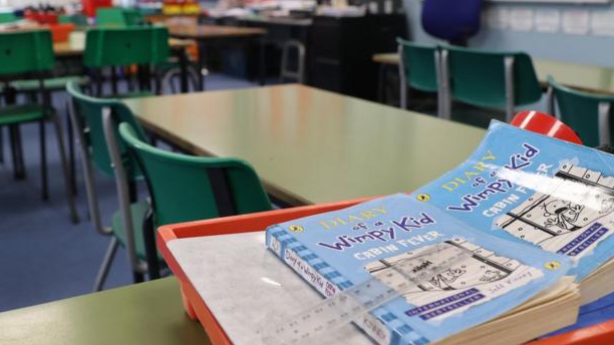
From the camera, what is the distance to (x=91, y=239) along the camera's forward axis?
10.5 ft

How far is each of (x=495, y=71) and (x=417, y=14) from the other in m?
3.67

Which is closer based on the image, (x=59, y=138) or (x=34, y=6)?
(x=59, y=138)

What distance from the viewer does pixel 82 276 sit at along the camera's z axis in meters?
2.78

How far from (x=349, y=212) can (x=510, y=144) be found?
7.0 inches

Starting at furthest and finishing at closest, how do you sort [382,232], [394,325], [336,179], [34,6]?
1. [34,6]
2. [336,179]
3. [382,232]
4. [394,325]

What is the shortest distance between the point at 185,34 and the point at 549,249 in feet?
15.6

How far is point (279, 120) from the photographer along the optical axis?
2.02 m

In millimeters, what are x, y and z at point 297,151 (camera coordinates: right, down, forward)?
(-21, -46, 1632)

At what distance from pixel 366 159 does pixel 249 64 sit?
6.71 metres

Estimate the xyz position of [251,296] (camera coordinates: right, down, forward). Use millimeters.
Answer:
(-47, 105, 609)

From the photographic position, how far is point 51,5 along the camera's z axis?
25.8 ft

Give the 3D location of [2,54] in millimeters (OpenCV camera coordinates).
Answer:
(-1346, -519, 3236)

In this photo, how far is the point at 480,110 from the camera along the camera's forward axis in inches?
243

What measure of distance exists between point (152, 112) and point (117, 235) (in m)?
0.41

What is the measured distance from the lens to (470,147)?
165cm

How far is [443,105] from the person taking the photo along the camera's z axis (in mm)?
3326

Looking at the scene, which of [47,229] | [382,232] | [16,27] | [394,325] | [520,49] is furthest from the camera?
[520,49]

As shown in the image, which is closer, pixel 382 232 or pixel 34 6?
pixel 382 232

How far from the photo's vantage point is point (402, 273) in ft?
1.96

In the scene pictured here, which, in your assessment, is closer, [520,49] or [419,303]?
[419,303]

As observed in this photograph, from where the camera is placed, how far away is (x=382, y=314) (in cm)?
54

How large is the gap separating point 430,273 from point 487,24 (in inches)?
225
